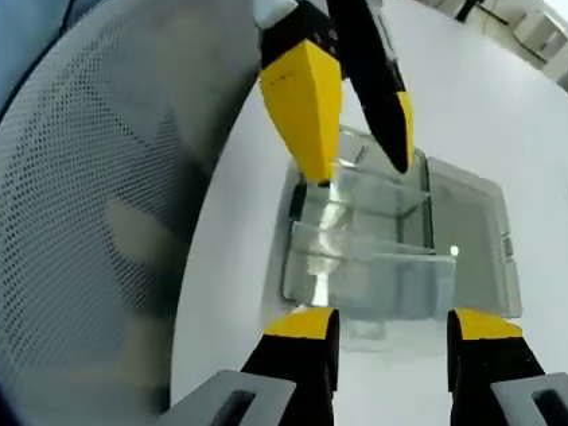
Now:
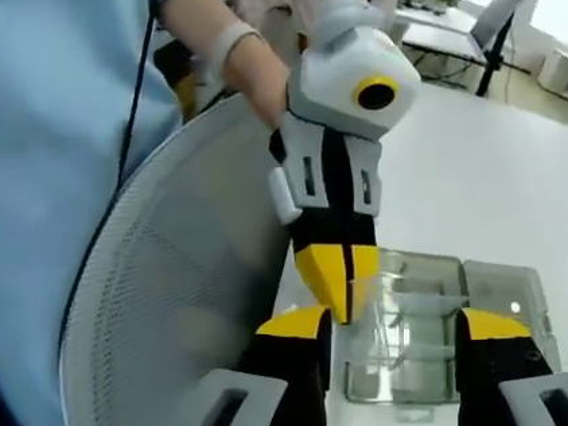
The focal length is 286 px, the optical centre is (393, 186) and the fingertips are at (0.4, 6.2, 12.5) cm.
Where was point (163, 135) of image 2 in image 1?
out of view
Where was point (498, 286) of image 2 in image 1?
[460, 195]
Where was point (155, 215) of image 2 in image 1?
[96, 64]
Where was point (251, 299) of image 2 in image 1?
[183, 195]
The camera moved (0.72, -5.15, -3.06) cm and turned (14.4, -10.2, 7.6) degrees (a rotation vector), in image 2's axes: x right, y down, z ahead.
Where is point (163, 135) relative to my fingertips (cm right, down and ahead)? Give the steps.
Match in image 1: out of view, so can't triangulate
Estimated depth ≈ 20.4 cm
Right of the camera ≈ -22.0 cm
Down from the camera ≈ -4.8 cm
From the fingertips = (right, down, depth) - fingertips = (-22.0, -4.8, 20.4) - (0.4, 6.2, 12.5) = (-22.4, -11.0, 7.9) cm
Would the fingertips close on that exact spot? no
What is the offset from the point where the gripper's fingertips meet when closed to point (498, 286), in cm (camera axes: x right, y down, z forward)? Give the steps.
Match in image 1: (460, 195)
Lens distortion: too large to triangulate
Estimated depth ≈ 31.4 cm
Right of the camera ≈ 12.7 cm
Down from the camera ≈ 12.1 cm
From the fingertips = (right, down, depth) - fingertips = (12.7, 12.1, 31.4) - (0.4, 6.2, 12.5) = (12.3, 5.9, 18.9) cm
Would the fingertips close on that exact spot? no
